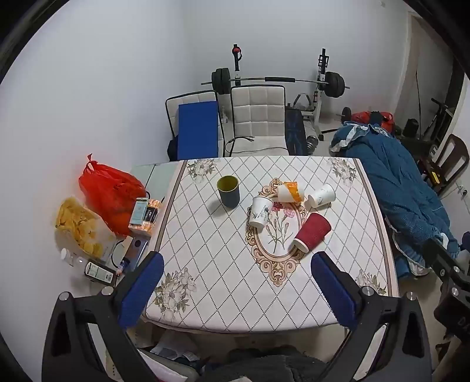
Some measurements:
* **far object the orange-and-white cup located at column 291, row 192 vs the bench located at column 223, row 282:** the orange-and-white cup
* **length (the dark green cup located at column 228, row 191):** 116 millimetres
* **the red ribbed cup located at column 311, row 232 or the dark green cup located at column 228, row 191 in front:** the red ribbed cup
* **grip width for the dark green cup located at column 228, row 191:** 66 millimetres
* **distance camera to the red plastic bag located at column 110, row 192:** 537 millimetres
